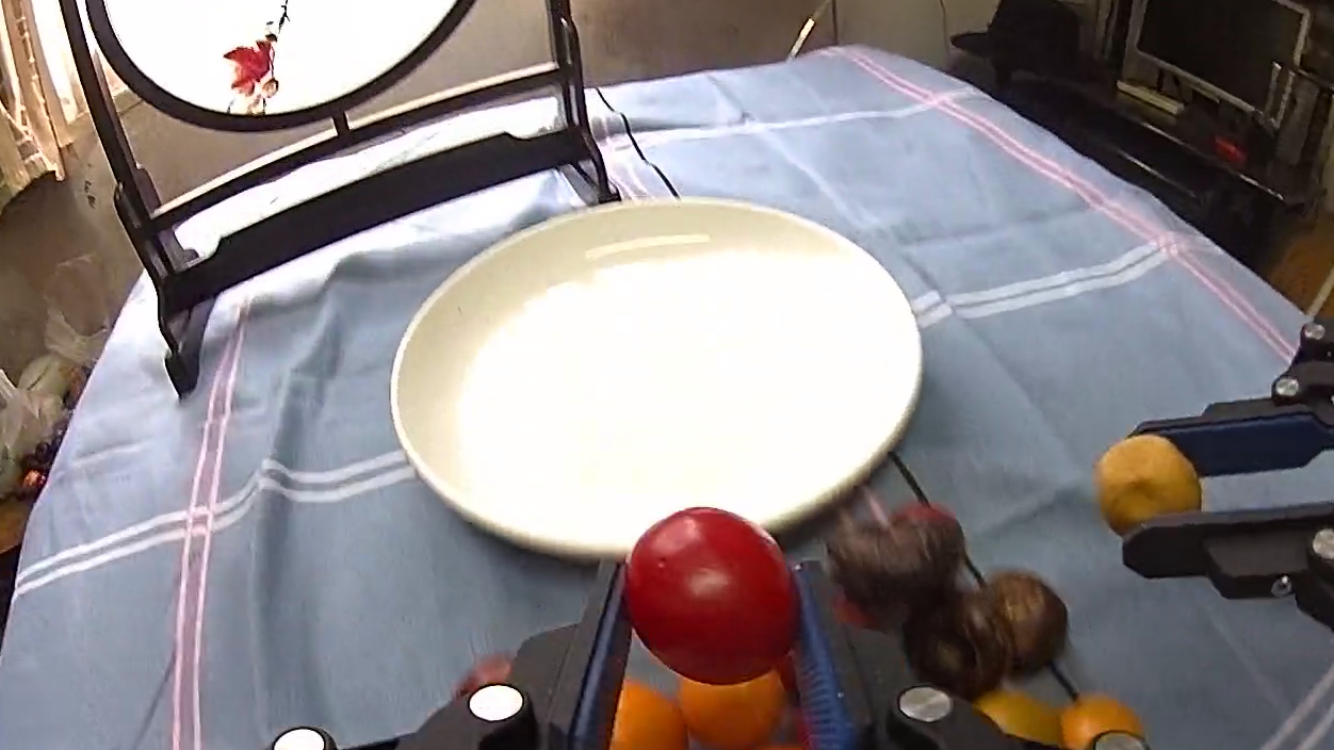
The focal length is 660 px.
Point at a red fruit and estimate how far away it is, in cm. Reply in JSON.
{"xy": [708, 582], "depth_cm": 10.2}
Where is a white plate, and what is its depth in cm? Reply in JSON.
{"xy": [619, 365], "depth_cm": 32.9}
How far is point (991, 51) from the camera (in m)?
1.093
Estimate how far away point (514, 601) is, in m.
0.245
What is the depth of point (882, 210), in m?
0.449
